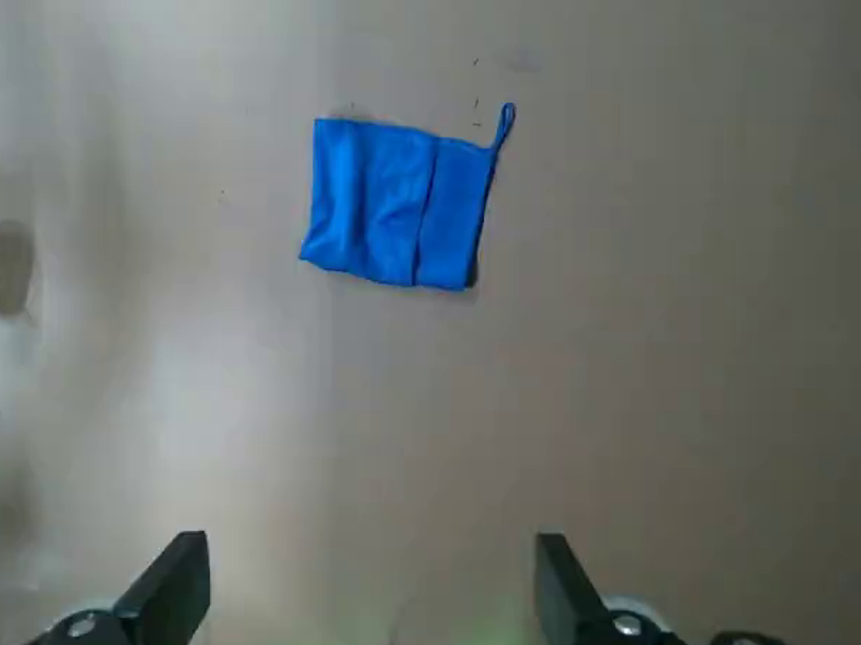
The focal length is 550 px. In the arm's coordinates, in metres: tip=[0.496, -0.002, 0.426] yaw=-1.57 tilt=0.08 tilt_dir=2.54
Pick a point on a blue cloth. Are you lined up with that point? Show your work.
Blue cloth: at (399, 193)
Where the gripper would land: (418, 322)
Offset right in the picture ≈ -0.019 m
Offset up in the picture ≈ 0.128 m
Picture right, in the arm's axes = (cos(yaw), sin(yaw)) = (cos(-1.57), sin(-1.57)) = (0.001, -1.000)
Picture up, in the arm's axes = (-sin(yaw), cos(yaw)) = (1.000, 0.001)
Move = offset right · picture right + offset up · picture up = -0.019 · (0.001, -1.000) + 0.128 · (1.000, 0.001) = (0.128, 0.019) m
Target = tip + move = (0.496, -0.002) + (0.128, 0.019) = (0.624, 0.017) m
Distance to move = √(0.128² + 0.019²) = 0.129 m
Lined up (within 0.02 m)? 0.129 ≥ 0.02, so no
